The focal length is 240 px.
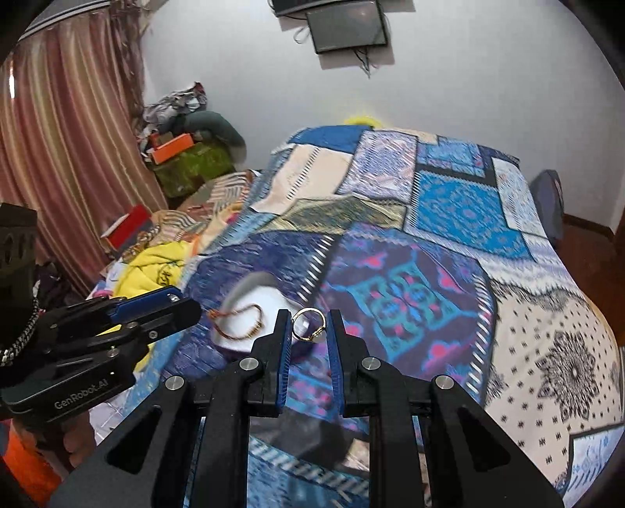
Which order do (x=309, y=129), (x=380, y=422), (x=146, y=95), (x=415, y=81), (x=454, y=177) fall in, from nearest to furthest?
(x=380, y=422) < (x=454, y=177) < (x=309, y=129) < (x=415, y=81) < (x=146, y=95)

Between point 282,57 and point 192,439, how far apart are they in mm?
1621

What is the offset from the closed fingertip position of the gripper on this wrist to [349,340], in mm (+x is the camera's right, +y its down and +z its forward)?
(17, -3, -36)

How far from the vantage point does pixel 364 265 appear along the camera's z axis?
26.9 centimetres

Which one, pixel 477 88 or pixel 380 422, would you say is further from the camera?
pixel 477 88

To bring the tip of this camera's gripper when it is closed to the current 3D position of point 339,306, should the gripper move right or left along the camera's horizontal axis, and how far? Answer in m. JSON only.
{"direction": "right", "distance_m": 0.034}

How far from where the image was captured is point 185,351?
242mm

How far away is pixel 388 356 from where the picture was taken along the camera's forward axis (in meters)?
0.21

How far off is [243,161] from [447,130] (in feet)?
4.76

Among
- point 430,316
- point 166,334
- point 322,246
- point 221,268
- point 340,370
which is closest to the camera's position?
point 340,370

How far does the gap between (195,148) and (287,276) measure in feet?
4.91

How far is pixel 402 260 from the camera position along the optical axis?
10.50 inches

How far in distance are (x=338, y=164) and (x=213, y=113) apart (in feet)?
4.15

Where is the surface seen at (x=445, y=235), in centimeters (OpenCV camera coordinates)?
(23.3, -3.8, 35.2)

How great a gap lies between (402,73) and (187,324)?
1408 millimetres

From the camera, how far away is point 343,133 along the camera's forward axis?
66.6 cm

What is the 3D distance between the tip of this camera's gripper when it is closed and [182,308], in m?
0.08

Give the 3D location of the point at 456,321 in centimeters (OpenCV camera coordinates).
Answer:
(14.9, 6.2, 19.9)

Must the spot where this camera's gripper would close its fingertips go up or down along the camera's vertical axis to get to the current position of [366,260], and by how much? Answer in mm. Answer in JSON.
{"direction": "up", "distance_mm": 34}

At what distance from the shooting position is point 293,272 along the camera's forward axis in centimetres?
29.2

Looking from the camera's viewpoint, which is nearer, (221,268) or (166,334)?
(166,334)

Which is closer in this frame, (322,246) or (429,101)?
(322,246)

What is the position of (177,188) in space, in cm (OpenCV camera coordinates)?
(-93.3, -50.9, 152.8)

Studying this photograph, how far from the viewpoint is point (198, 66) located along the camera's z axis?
1230mm

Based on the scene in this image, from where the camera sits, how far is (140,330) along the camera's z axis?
10.5 centimetres

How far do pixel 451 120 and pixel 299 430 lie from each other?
1449 mm

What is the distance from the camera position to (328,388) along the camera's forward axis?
0.20 metres
